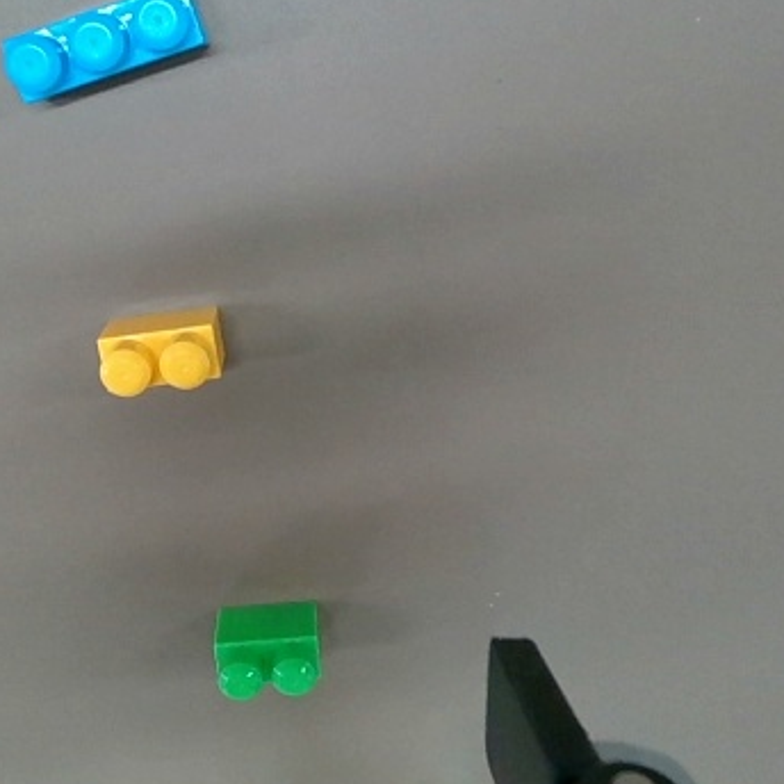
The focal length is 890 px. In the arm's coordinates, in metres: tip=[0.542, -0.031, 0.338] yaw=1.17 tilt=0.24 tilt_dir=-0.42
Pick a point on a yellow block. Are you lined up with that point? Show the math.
Yellow block: pixel (160, 347)
Spot straight below the gripper: (269, 235)
Offset right in the picture ≈ -0.059 m
Offset up in the picture ≈ -0.051 m
Picture right, in the arm's axes = (cos(yaw), sin(yaw)) = (cos(1.17), sin(1.17)) = (0.390, 0.921)
Picture up, in the arm's axes = (-sin(yaw), cos(yaw)) = (-0.921, 0.390)
Move = offset right × picture right + offset up × picture up = -0.059 × (0.390, 0.921) + (-0.051) × (-0.921, 0.390) = (0.024, -0.074) m
New position = tip + move = (0.542, -0.031) + (0.024, -0.074) = (0.566, -0.105) m
Length of the move = √(0.024² + (-0.074)²) = 0.078 m
Lined up (within 0.02 m)? 0.078 ≥ 0.02, so no
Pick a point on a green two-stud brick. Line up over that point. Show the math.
Green two-stud brick: pixel (267, 643)
Spot straight below the gripper: (269, 235)
Offset right in the picture ≈ -0.007 m
Offset up in the picture ≈ -0.242 m
Picture right, in the arm's axes = (cos(yaw), sin(yaw)) = (cos(1.17), sin(1.17)) = (0.390, 0.921)
Picture up, in the arm's axes = (-sin(yaw), cos(yaw)) = (-0.921, 0.390)
Move = offset right × picture right + offset up × picture up = -0.007 × (0.390, 0.921) + (-0.242) × (-0.921, 0.390) = (0.220, -0.101) m
New position = tip + move = (0.542, -0.031) + (0.220, -0.101) = (0.762, -0.132) m
Length of the move = √(0.220² + (-0.101)²) = 0.242 m
Lined up to begin with (within 0.02 m)? 0.242 ≥ 0.02, so no
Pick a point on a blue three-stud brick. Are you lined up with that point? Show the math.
Blue three-stud brick: pixel (147, 28)
Spot straight below the gripper: (269, 235)
Offset right in the picture ≈ -0.054 m
Offset up in the picture ≈ 0.111 m
Picture right, in the arm's axes = (cos(yaw), sin(yaw)) = (cos(1.17), sin(1.17)) = (0.390, 0.921)
Picture up, in the arm's axes = (-sin(yaw), cos(yaw)) = (-0.921, 0.390)
Move = offset right × picture right + offset up × picture up = -0.054 × (0.390, 0.921) + 0.111 × (-0.921, 0.390) = (-0.123, -0.006) m
New position = tip + move = (0.542, -0.031) + (-0.123, -0.006) = (0.419, -0.037) m
Length of the move = √((-0.123)² + (-0.006)²) = 0.123 m
Lined up (within 0.02 m)? 0.123 ≥ 0.02, so no
